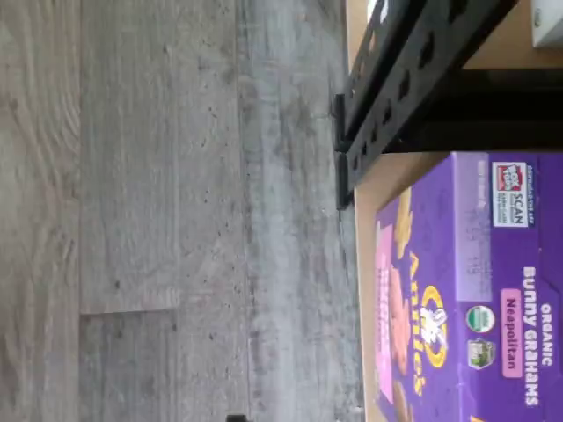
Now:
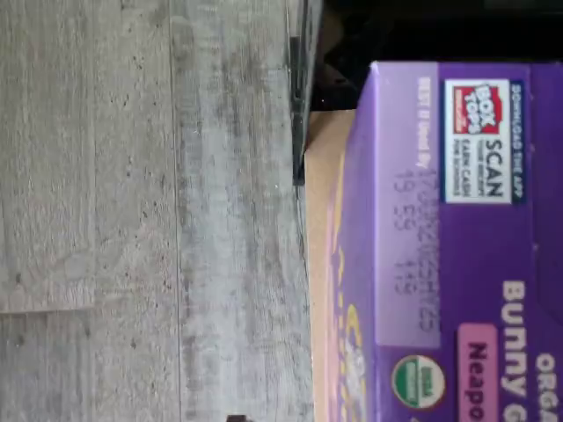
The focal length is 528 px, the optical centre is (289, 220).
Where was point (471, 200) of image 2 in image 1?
[507, 225]
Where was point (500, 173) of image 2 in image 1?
[521, 211]
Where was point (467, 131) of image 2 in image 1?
[504, 189]
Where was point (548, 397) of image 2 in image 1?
[547, 326]
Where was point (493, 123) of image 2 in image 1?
[517, 185]
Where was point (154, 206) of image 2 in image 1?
[226, 226]
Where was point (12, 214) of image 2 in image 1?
[113, 233]
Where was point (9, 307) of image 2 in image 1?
[109, 308]
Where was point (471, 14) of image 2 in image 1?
[485, 91]
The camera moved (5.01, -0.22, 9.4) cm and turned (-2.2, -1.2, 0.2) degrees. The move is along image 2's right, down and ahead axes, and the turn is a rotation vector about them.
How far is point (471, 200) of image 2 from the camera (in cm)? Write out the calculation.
In image 1: (507, 225)
Lens distortion: small
Corrected for the turn = (507, 225) rotated by (2.2, 1.2, -0.2) degrees = (520, 204)
Shift in x = 520 − 471 = 49 px
Pixels from centre = 520 − 289 = 231 px
Depth = (focal length × move right − pixels from centre × move ahead) ÷ shift = (528 × 5.01 − 231 × 9.4) ÷ 49 = (2645.28 − 2171.4) ÷ 49 = 473.88 ÷ 49 = 9.7 cm
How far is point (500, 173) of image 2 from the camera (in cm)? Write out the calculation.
In image 1: (521, 211)
Lens distortion: small
Corrected for the turn = (521, 211) rotated by (2.2, 1.2, -0.2) degrees = (535, 190)
Shift in x = 535 − 500 = 35 px
Pixels from centre = 535 − 289 = 246 px
Depth = (focal length × move right − pixels from centre × move ahead) ÷ shift = (528 × 5.01 − 246 × 9.4) ÷ 35 = (2645.28 − 2312.4) ÷ 35 = 332.88 ÷ 35 = 9.5 cm
